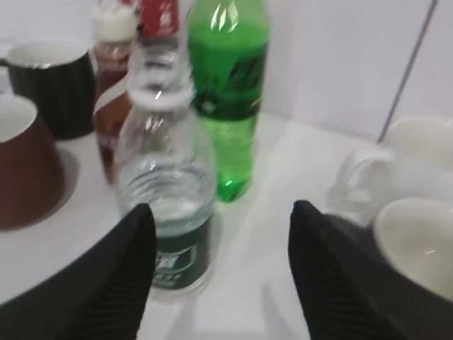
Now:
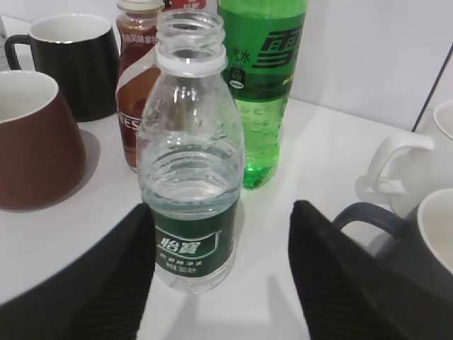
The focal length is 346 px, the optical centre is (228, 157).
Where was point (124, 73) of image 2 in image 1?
[101, 97]
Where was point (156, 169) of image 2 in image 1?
[133, 189]
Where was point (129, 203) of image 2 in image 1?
[111, 220]
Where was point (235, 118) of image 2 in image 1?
[205, 142]
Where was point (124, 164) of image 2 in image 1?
[103, 182]
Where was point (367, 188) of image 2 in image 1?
[337, 197]
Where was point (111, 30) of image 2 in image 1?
[87, 53]
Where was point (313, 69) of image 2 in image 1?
[283, 85]
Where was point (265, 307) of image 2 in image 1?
[242, 314]
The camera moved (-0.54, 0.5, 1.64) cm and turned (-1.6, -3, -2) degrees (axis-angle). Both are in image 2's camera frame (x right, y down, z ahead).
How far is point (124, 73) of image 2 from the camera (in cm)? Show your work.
Same point in image 1: (101, 97)
Lens distortion: small
Corrected for the turn = (101, 97) rotated by (1.6, 3, 2) degrees = (123, 84)
Parallax in y = 84 - 73 = 11 px
Pixels from centre = 84 - 157 = -73 px
Depth = (focal length × move down - pixels from centre × move ahead) / parallax = (346 × 0.5 - (-73) × 1.64) / 11 = (173 - (-119.72)) / 11 = 292.72 / 11 = 26.6 cm
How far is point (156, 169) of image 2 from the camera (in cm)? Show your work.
Same point in image 1: (133, 189)
Lens distortion: small
Corrected for the turn = (133, 189) rotated by (1.6, 3, 2) degrees = (152, 176)
Parallax in y = 176 - 169 = 7 px, too small to triangulate
Depth by eye ≈ 15.8 cm
